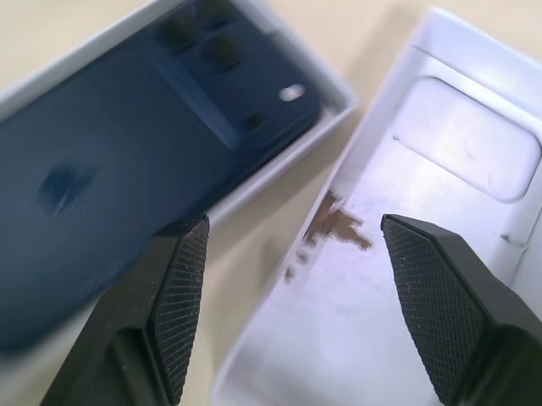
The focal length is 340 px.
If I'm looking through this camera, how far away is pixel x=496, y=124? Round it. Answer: The photo places pixel x=496, y=124 at a depth of 19 cm.
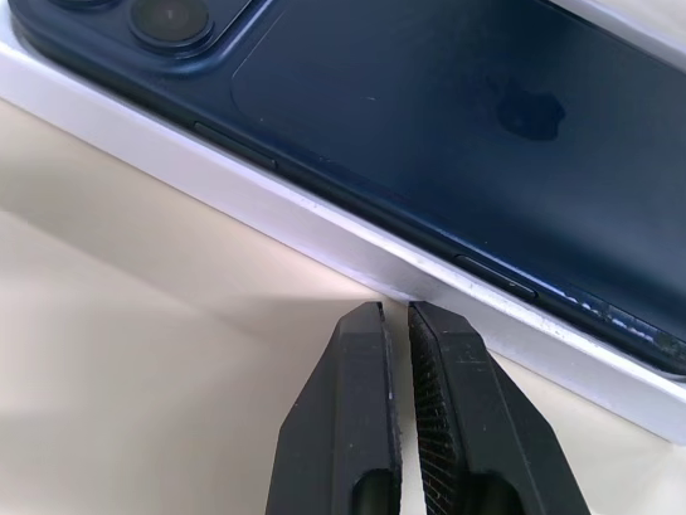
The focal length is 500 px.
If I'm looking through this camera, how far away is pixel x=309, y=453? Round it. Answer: The photo places pixel x=309, y=453 at a depth of 6 cm.
